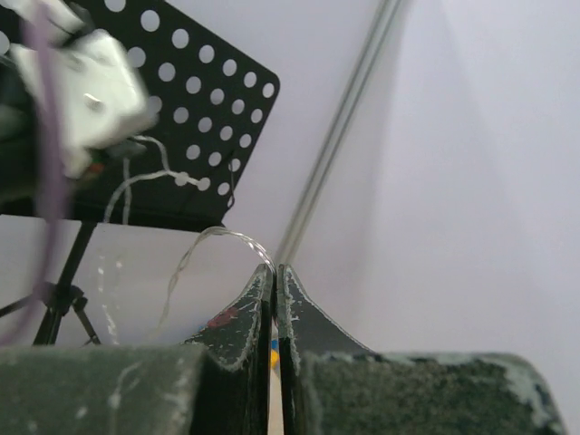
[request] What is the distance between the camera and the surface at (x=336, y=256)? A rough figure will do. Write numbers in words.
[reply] Eight hundred thirty-four millimetres
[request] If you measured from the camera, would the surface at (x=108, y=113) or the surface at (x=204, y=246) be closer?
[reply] The surface at (x=108, y=113)
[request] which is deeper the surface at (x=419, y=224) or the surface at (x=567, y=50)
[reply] The surface at (x=419, y=224)
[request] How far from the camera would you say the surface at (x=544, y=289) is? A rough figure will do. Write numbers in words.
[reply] Five hundred twenty-five millimetres
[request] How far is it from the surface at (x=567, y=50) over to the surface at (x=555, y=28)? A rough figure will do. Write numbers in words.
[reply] Thirty-seven millimetres
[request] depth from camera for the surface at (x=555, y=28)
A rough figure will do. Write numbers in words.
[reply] Five hundred twenty-two millimetres
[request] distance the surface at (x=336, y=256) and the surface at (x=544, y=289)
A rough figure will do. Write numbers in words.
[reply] Three hundred ninety-four millimetres
